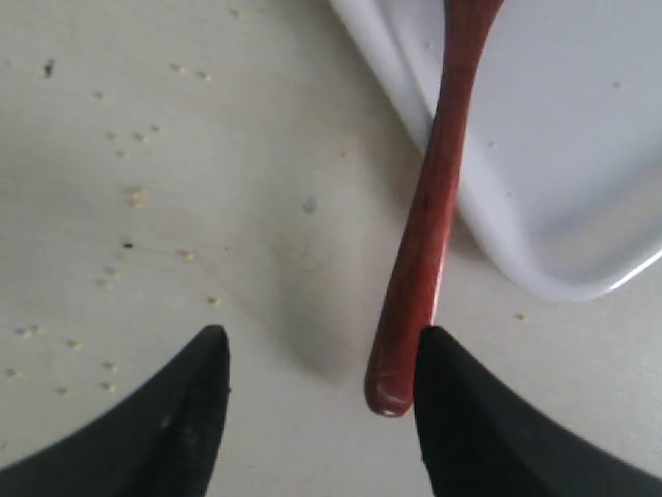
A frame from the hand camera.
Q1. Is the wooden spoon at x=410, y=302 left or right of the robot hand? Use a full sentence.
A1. To grasp the wooden spoon at x=410, y=302, the jaws have to slide right.

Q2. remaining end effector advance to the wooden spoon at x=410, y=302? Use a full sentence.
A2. Along where the gripper points, the separation between its tips and the wooden spoon at x=410, y=302 is 0.014 m.

